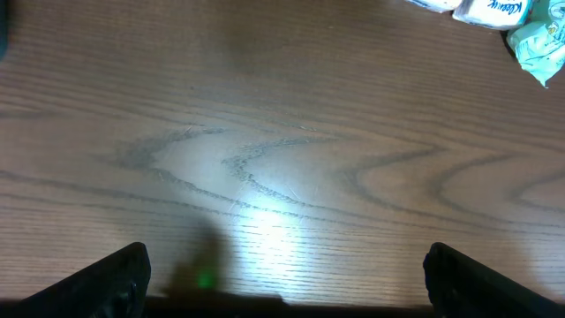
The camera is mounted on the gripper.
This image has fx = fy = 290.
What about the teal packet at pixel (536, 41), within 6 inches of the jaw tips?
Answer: No
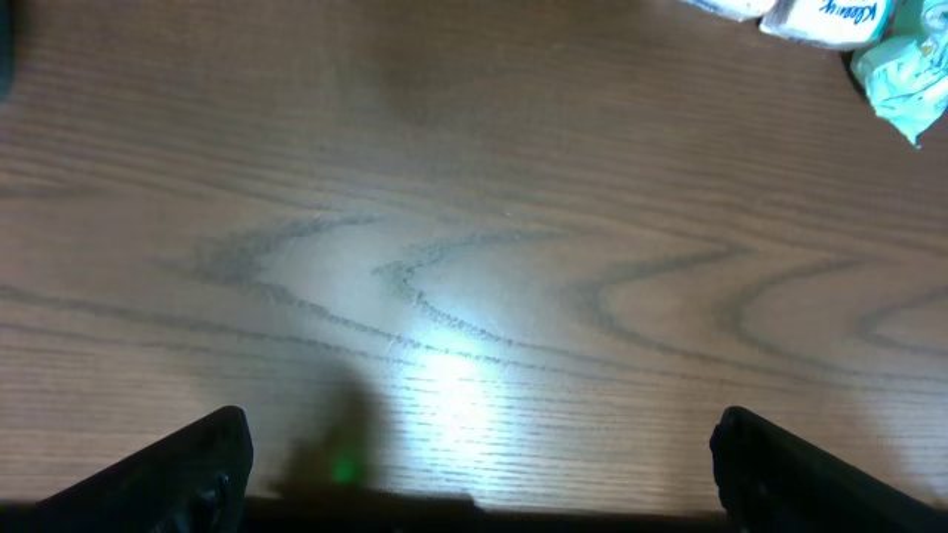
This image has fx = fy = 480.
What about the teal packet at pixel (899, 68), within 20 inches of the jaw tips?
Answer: Yes
